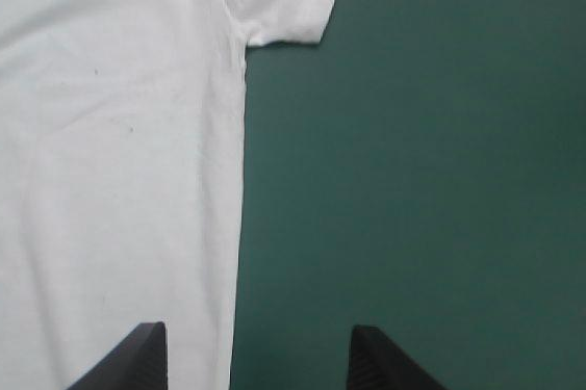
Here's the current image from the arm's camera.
Relative to the T-shirt at pixel (82, 120), is the camera's pointing error a leftward one?
Answer: No
Suppose you stand behind the camera facing the same way. Which shoulder, right or left, is the T-shirt at pixel (82, 120) closer to?
Answer: Left
